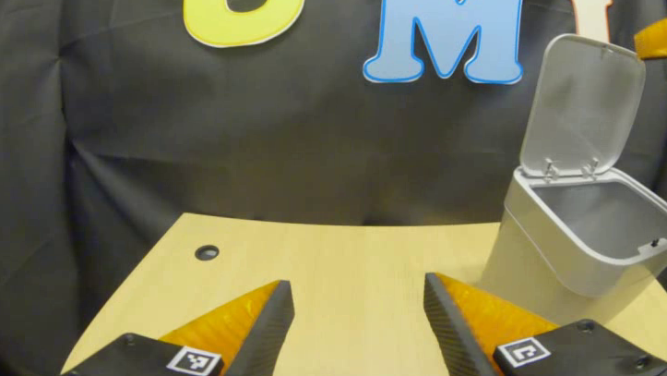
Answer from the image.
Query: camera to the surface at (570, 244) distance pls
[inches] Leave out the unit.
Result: 7.5
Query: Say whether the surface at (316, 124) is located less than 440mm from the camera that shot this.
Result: No.
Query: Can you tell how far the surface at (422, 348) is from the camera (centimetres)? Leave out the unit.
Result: 37.2
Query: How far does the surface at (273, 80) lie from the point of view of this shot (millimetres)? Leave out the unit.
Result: 522
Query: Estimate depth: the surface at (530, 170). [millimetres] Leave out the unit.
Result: 317
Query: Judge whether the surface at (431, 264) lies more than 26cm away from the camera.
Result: Yes.
